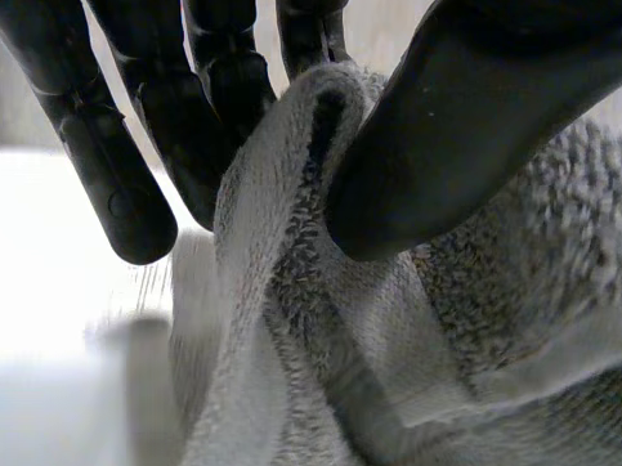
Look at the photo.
| depth of point (7, 108) | 53.5 centimeters. |
| Euclidean point (18, 81)–point (399, 19) | 41.8 centimeters. |
| sensor-to-point (372, 34) distance | 57.2 centimeters. |
| point (25, 197) z distance from camera | 41.8 centimeters. |
| lens-to-point (399, 19) distance | 57.1 centimeters. |
| point (18, 81) distance from viewpoint | 53.0 centimeters. |
| point (14, 131) distance to camera | 54.2 centimeters. |
| point (365, 54) depth value | 57.7 centimeters. |
